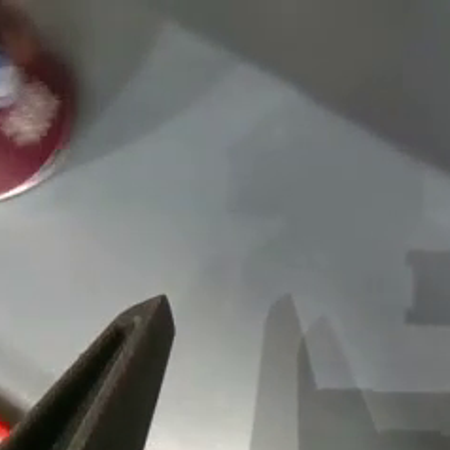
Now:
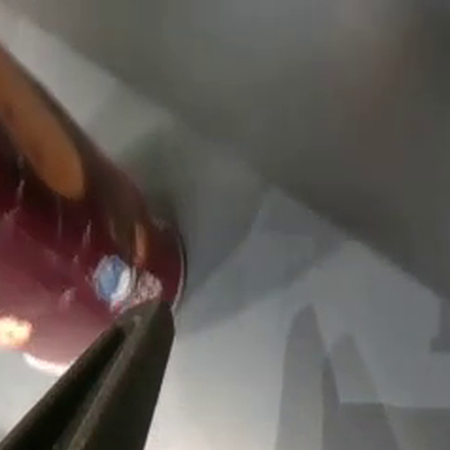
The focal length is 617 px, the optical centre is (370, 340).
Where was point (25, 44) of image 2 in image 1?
out of view
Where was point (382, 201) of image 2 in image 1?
[283, 57]
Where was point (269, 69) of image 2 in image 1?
out of view
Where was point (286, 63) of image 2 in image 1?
out of view
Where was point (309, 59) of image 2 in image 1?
out of view
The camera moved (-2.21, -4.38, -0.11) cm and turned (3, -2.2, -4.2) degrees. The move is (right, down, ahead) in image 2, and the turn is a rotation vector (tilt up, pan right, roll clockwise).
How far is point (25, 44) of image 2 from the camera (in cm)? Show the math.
In image 1: out of view, so can't triangulate
Depth by eye ~ 27.5 cm
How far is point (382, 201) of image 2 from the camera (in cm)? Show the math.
In image 1: (283, 57)
Lens distortion: small
Corrected for the turn = (283, 57) rotated by (-3, 2.2, 4.2) degrees = (328, 92)
Parallax in y = 92 - 201 = -109 px
Pixels from centre = 92 - 340 = -248 px
Depth = (focal length * move down - pixels from centre * move ahead) / parallax = (617 * (-4.38) - (-248) * (-0.11)) / (-109) = (-2702.46 - 27.28) / (-109) = -2729.74 / (-109) = 25.0 cm
